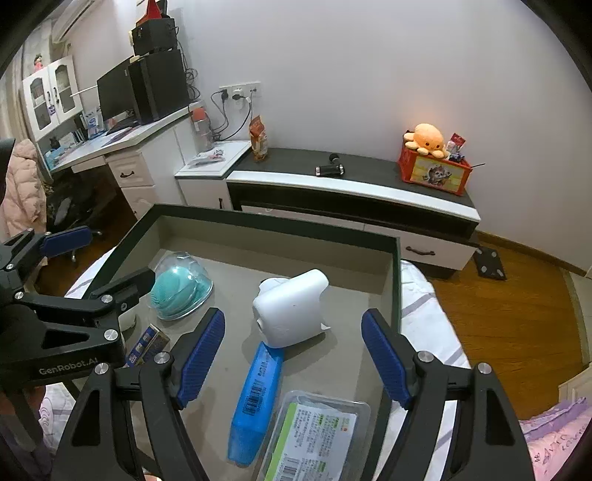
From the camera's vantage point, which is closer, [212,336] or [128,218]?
[212,336]

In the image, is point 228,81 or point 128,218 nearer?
point 228,81

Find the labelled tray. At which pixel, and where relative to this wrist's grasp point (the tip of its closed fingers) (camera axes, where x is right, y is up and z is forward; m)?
[315, 440], offset (0.013, -0.080, -0.022)

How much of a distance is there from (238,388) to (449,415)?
0.19m

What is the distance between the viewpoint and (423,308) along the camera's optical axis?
19.8cm

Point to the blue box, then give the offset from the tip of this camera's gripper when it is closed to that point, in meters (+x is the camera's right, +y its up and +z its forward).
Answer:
(255,399), offset (-0.027, -0.069, 0.011)

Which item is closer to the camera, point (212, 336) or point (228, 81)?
point (212, 336)

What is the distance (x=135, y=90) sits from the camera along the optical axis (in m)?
0.69

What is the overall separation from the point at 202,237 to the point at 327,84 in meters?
1.02

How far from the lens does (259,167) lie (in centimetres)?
102.8

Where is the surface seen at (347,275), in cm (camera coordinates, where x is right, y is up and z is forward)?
(5.6, -2.2, 22.3)

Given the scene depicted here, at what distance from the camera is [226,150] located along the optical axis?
3.649ft

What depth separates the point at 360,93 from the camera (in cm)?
84.9

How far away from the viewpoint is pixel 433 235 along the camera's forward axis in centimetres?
86.6

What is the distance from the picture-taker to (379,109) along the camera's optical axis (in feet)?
2.89

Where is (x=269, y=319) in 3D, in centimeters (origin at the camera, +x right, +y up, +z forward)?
(-1.5, -4.5, 15.2)

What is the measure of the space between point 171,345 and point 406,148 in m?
1.10

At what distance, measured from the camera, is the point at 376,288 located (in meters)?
0.21

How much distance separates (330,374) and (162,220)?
0.843ft
